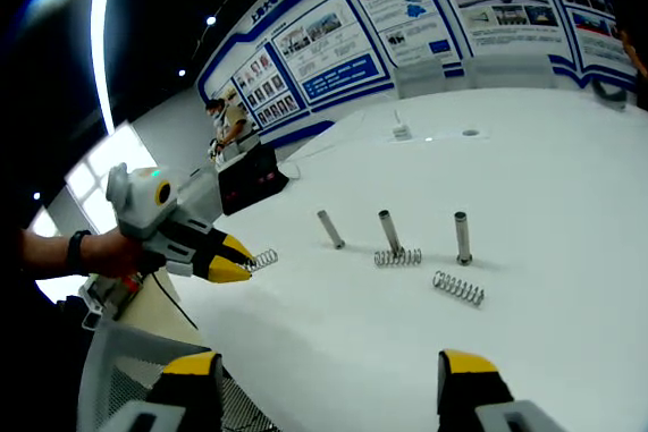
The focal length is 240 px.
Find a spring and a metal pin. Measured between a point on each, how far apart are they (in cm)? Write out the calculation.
Spring: at (386, 257), depth ≈ 26.9 cm
Metal pin: at (322, 214), depth ≈ 29.6 cm
Gap across the image ≈ 9.0 cm
Depth gap = 29.6 - 26.9 = 2.7 cm
Straight-line distance = √(gap across the image² + depth gap²) = √(9.0² + 2.7²) = 9.4 cm
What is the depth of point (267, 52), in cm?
222.5
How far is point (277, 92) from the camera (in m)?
2.680
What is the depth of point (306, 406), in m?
0.175
